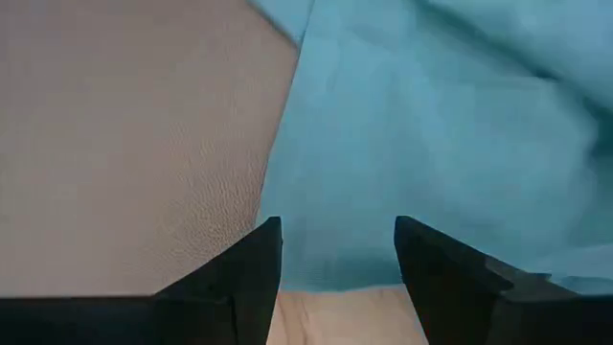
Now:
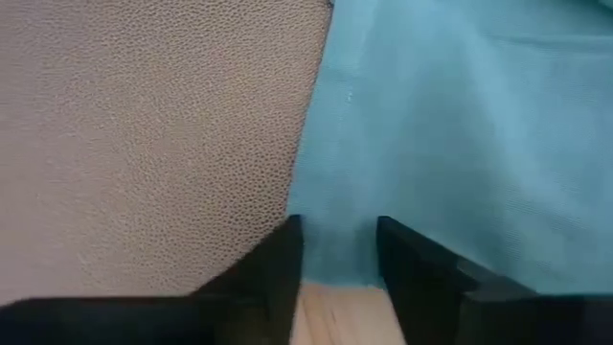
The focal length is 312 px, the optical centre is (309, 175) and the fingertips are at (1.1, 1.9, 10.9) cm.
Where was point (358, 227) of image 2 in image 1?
[323, 234]
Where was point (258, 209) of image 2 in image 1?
[232, 220]
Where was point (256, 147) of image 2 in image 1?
[231, 165]
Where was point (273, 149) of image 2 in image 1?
[245, 166]
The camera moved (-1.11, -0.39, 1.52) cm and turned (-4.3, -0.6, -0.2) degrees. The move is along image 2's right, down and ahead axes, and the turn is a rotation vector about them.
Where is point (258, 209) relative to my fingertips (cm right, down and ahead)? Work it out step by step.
Same point in image 1: (232, 220)
Lens distortion: small
Without the rotation = (232, 220) rotated by (4.3, 0.6, 0.2) degrees = (236, 196)
Parallax in x = 236 - 258 = -22 px
Pixels from centre = 236 - 309 = -73 px
Depth = (focal length * move right - pixels from centre * move ahead) / parallax = (312 * (-1.11) - (-73) * 1.52) / (-22) = (-346.32 - (-110.96)) / (-22) = -235.36 / (-22) = 10.7 cm
Right of the camera = (x - centre x) * depth / focal length = (258 - 309) * 10.7 / 312 = -1.7 cm
Down from the camera = (y - centre y) * depth / focal length = (209 - 175) * 10.7 / 312 = 1.2 cm
From the fingertips = (right, down, depth) - fingertips = (-1.7, 1.2, 10.7) - (1.1, 1.9, 10.9) = (-2.8, -0.7, -0.2) cm
Is that point where the fingertips would close? maybe
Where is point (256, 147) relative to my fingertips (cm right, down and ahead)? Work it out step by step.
Same point in image 1: (231, 165)
Lens distortion: small
Without the rotation = (231, 165) rotated by (4.3, 0.6, 0.2) degrees = (234, 141)
Parallax in x = 234 - 256 = -22 px
Pixels from centre = 234 - 309 = -75 px
Depth = (focal length * move right - pixels from centre * move ahead) / parallax = (312 * (-1.11) - (-75) * 1.52) / (-22) = (-346.32 - (-114)) / (-22) = -232.32 / (-22) = 10.6 cm
Right of the camera = (x - centre x) * depth / focal length = (256 - 309) * 10.6 / 312 = -1.8 cm
Down from the camera = (y - centre y) * depth / focal length = (147 - 175) * 10.6 / 312 = -1.0 cm
From the fingertips = (right, down, depth) - fingertips = (-1.8, -1.0, 10.6) - (1.1, 1.9, 10.9) = (-2.9, -2.9, -0.3) cm
Is that point where the fingertips would close? no
